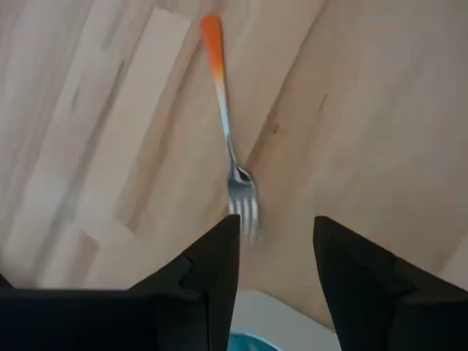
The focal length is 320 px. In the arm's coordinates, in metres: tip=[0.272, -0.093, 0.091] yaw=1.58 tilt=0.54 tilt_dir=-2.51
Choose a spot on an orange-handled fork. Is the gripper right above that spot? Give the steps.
Orange-handled fork: at (242, 188)
Going straight down, the gripper lands at: (321, 220)
Offset right in the picture: about -0.055 m
Offset up in the picture: about 0.021 m
Picture right, in the arm's axes = (cos(yaw), sin(yaw)) = (cos(1.58), sin(1.58)) = (-0.009, 1.000)
Picture up, in the arm's axes = (-sin(yaw), cos(yaw)) = (-1.000, -0.009)
Move = offset right * picture right + offset up * picture up = -0.055 * (-0.009, 1.000) + 0.021 * (-1.000, -0.009) = (-0.021, -0.055) m
Goal = tip + move = (0.272, -0.093) + (-0.021, -0.055) = (0.251, -0.148) m
Distance to move = sqrt((-0.021)^2 + (-0.055)^2) = 0.059 m
Lined up (within 0.02 m)? 0.059 >= 0.02, so no
